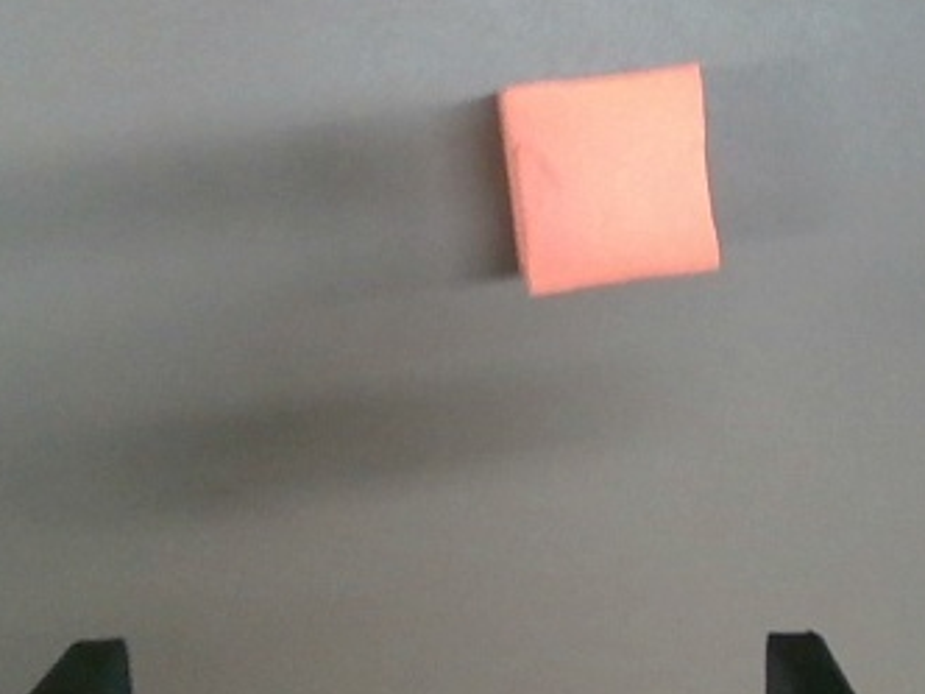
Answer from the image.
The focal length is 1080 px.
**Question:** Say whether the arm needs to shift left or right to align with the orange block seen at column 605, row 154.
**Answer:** Right

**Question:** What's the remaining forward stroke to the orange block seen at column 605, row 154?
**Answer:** 17.6 centimetres

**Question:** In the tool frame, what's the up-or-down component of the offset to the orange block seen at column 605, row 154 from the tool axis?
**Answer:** Up: 7.3 centimetres

